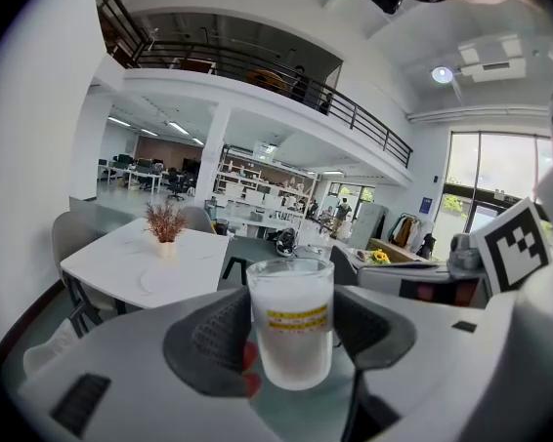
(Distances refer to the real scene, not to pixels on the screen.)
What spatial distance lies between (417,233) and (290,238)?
330.0 cm

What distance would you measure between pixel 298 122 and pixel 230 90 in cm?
132.7

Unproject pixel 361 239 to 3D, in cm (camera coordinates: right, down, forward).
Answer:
(270.3, 62.3, 428.3)

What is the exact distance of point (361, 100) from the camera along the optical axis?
2.571 metres

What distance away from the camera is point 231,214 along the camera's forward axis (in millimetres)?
2902

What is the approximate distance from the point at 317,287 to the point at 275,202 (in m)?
2.760

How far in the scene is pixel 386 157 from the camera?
2.891m

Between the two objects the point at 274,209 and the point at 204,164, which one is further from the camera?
the point at 274,209

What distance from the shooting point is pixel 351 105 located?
2.566 m

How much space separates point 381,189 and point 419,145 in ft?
6.184

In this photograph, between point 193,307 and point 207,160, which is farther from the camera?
point 207,160

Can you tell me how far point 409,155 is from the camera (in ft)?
10.642

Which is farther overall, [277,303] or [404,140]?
[404,140]

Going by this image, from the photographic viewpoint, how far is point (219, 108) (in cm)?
201.9

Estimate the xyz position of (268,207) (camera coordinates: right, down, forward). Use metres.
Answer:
(-0.161, -0.262, 2.813)

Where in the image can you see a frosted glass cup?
(291,321)

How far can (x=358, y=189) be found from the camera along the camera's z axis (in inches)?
196.79

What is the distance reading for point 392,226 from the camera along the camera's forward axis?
12.057 feet

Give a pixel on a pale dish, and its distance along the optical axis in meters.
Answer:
(159,278), 0.477 meters
